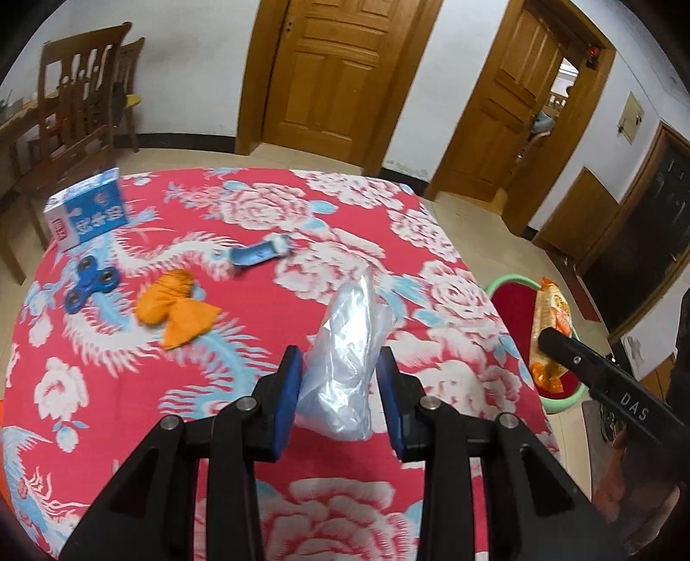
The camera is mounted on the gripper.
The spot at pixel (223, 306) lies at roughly 20.9 cm from the camera.
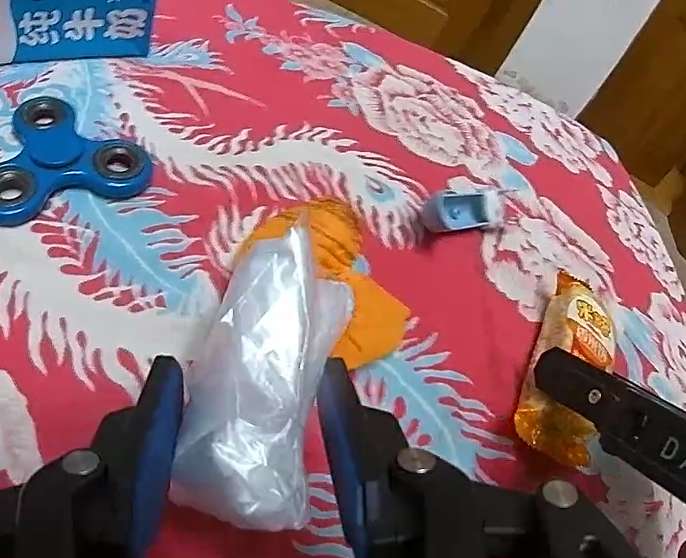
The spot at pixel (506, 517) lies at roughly 7.4 cm from the camera.
